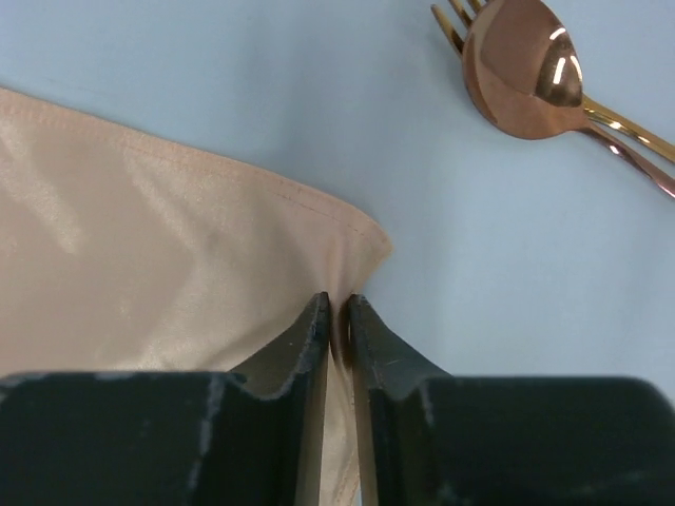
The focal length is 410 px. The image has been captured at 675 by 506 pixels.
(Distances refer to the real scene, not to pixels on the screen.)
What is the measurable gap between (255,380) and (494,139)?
0.13 meters

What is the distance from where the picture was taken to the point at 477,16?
143 mm

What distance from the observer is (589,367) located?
169 millimetres

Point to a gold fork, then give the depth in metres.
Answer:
(448, 31), 0.149 metres

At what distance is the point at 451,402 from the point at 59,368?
16.5 centimetres

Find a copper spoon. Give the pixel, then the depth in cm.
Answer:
(522,69), 14.4 cm

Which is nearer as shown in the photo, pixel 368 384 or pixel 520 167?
pixel 368 384

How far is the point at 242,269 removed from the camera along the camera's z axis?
153mm

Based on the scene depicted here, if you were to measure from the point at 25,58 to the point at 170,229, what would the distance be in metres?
0.08

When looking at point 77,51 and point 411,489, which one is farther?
point 77,51

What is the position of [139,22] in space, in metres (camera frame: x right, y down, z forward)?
(-0.072, -0.083, 0.145)

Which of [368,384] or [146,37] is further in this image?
[146,37]

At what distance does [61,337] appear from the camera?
149 millimetres

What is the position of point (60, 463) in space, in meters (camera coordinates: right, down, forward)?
(-0.021, 0.015, 0.030)

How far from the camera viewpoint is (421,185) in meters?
0.16

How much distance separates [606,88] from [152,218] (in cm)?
18.0

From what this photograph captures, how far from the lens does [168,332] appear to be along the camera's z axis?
152mm

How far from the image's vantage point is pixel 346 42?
151mm

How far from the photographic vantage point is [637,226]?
6.52 inches
